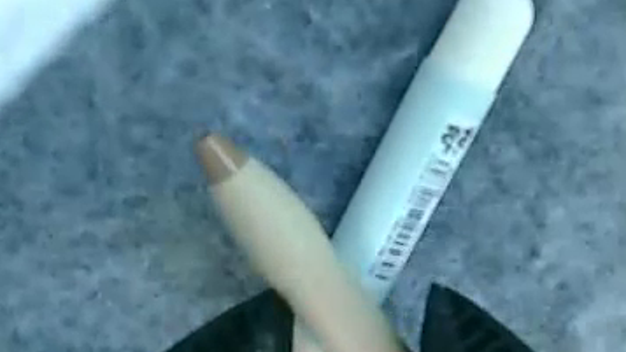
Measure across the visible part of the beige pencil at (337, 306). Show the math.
Physical size ~ 1.1 cm
Edges: (308, 328), (362, 288)
Apparent size = sqrt((362 - 308)**2 + (328 - 288)**2) = 67 px
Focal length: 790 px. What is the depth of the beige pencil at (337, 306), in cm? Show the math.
Depth = focal length * physical size / apparent size = 790 * 1.1 / 67 = 13.0 cm
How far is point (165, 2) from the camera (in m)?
0.12
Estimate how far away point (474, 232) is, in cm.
13.6
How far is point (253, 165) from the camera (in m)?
0.12
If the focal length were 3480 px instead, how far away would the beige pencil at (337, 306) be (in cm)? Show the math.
Depth = focal length * physical size / apparent size = 3480 * 1.1 / 67 = 57.1 cm
